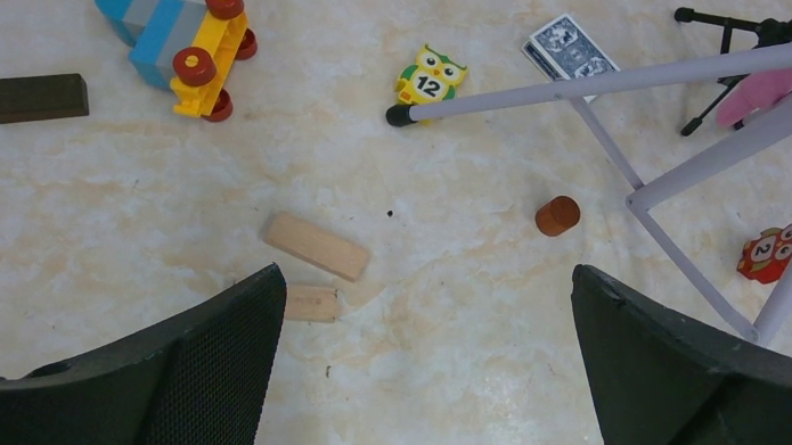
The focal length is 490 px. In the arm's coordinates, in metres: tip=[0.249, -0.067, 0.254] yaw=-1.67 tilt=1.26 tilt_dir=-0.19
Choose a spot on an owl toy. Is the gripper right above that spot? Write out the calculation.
Owl toy: at (429, 82)
Spot straight below the gripper: (348, 356)
Error right in the image ≈ 0.057 m
Error up in the image ≈ 0.239 m
Image right, in the arm's axes = (cos(yaw), sin(yaw)) = (cos(-1.67), sin(-1.67)) = (-0.099, -0.995)
Image up, in the arm's axes = (-sin(yaw), cos(yaw)) = (0.995, -0.099)
Move = error right * image right + error up * image up = 0.057 * (-0.099, -0.995) + 0.239 * (0.995, -0.099) = (0.232, -0.080) m
New position = tip + move = (0.249, -0.067) + (0.232, -0.080) = (0.481, -0.147) m
Distance to move = sqrt(0.232^2 + (-0.080)^2) = 0.245 m
Lined up (within 0.02 m)? 0.245 >= 0.02, so no
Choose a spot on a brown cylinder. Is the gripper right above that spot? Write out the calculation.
Brown cylinder: at (560, 214)
Spot straight below the gripper: (348, 356)
Error right in the image ≈ 0.170 m
Error up in the image ≈ 0.118 m
Image right, in the arm's axes = (cos(yaw), sin(yaw)) = (cos(-1.67), sin(-1.67)) = (-0.099, -0.995)
Image up, in the arm's axes = (-sin(yaw), cos(yaw)) = (0.995, -0.099)
Move = error right * image right + error up * image up = 0.170 * (-0.099, -0.995) + 0.118 * (0.995, -0.099) = (0.101, -0.181) m
New position = tip + move = (0.249, -0.067) + (0.101, -0.181) = (0.350, -0.248) m
Distance to move = sqrt(0.101^2 + (-0.181)^2) = 0.207 m
Lined up (within 0.02 m)? 0.207 >= 0.02, so no
